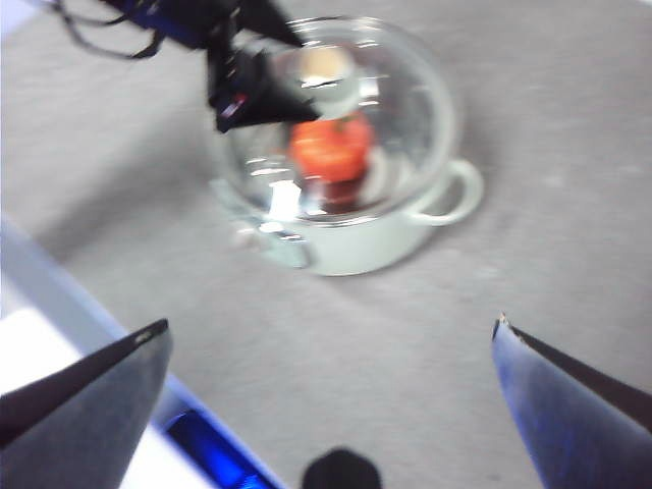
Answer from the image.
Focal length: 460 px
left or right for the pot at (357,250)
Return JSON.
Answer:
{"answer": "right"}
How far ahead of your fingertips is the pot at (357,250), counting only the way the gripper faces? I need it in mm. Return JSON.
Answer:
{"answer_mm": 277}
Can you tell how far the pumpkin at (332,149) is from the camera? I need it in mm. Return JSON.
Answer:
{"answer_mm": 453}
